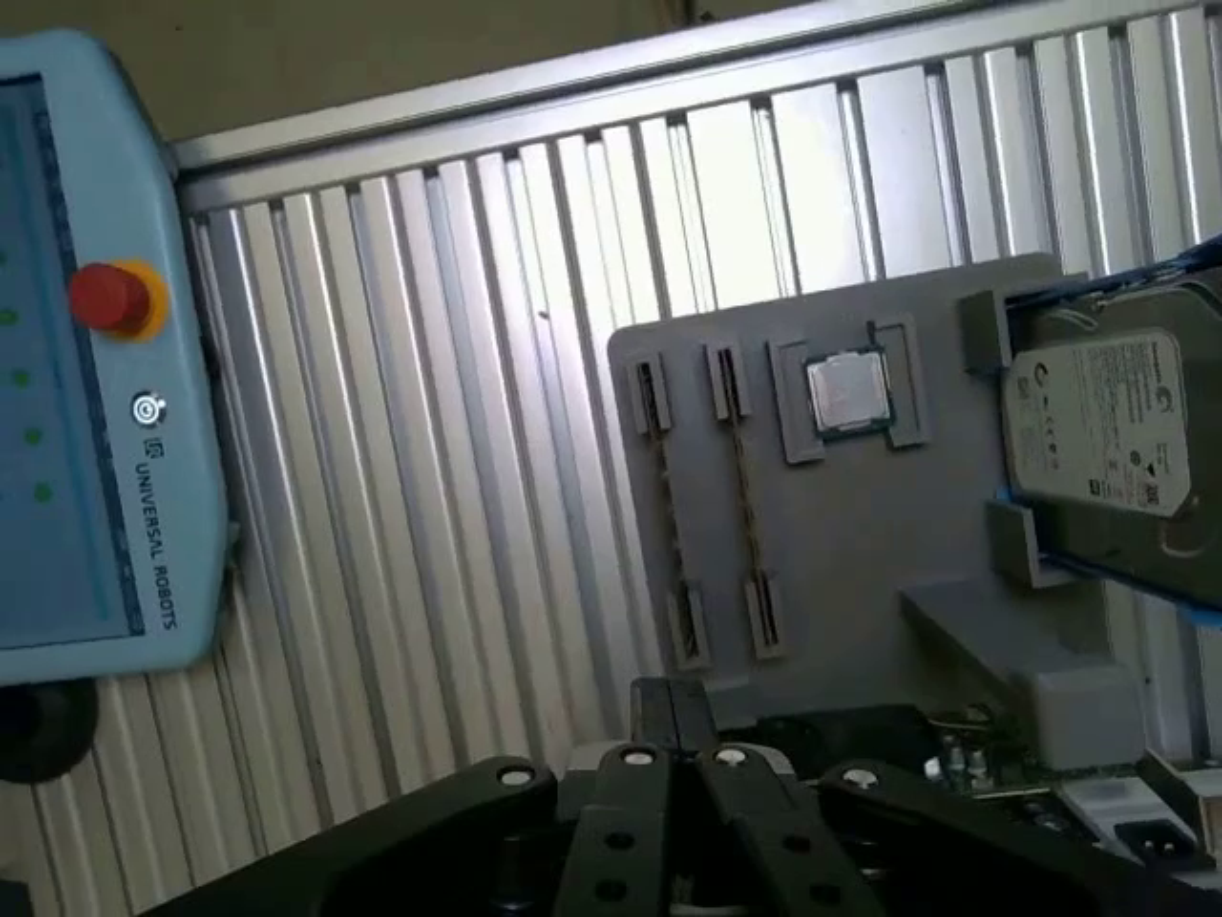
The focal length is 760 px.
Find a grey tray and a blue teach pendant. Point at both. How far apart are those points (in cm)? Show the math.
Grey tray: at (839, 554), depth ≈ 35.2 cm
Blue teach pendant: at (77, 362), depth ≈ 34.6 cm
Difference in the image plane ≈ 36.5 cm
Depth difference = 35.2 − 34.6 = 0.6 cm
Distance = √(difference in the image plane² + depth difference²) = √(36.5² + 0.6²) = 36.5 cm
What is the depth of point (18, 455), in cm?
35.5
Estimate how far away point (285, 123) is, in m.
0.359
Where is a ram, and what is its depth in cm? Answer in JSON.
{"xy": [669, 507], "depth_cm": 35.8}
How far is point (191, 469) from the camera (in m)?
0.343
